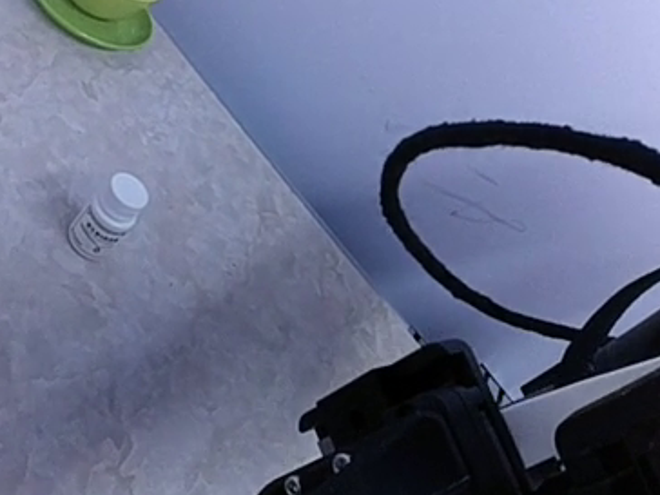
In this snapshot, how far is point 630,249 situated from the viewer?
64.6 cm

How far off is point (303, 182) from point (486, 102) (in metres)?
0.24

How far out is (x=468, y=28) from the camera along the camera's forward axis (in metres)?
0.64

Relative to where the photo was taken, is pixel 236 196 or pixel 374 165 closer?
pixel 236 196

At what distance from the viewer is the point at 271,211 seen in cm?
62.6

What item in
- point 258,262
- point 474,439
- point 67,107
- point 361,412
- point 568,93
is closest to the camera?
point 474,439

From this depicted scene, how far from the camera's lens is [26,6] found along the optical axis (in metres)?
0.52

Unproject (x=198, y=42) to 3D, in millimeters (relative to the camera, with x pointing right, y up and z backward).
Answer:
(-166, 254, -762)

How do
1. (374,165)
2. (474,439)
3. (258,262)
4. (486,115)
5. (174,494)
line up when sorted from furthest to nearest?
(374,165) → (486,115) → (258,262) → (174,494) → (474,439)

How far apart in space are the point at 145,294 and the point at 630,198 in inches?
19.52

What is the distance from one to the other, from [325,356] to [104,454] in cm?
24.6

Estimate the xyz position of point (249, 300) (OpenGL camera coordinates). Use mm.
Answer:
(-66, -43, -523)

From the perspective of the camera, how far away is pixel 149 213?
49.4 centimetres

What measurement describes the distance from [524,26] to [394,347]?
36.0 centimetres

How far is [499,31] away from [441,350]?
545 mm

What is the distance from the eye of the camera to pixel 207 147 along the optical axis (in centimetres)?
60.8

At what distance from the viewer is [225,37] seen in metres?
0.75

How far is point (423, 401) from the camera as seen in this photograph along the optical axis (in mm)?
152

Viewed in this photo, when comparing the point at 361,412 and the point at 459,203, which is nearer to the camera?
the point at 361,412

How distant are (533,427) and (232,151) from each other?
1.712ft

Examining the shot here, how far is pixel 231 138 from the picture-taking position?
649 mm

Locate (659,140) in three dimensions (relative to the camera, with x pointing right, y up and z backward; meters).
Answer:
(0.341, 0.112, -0.601)

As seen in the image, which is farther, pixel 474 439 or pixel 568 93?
pixel 568 93
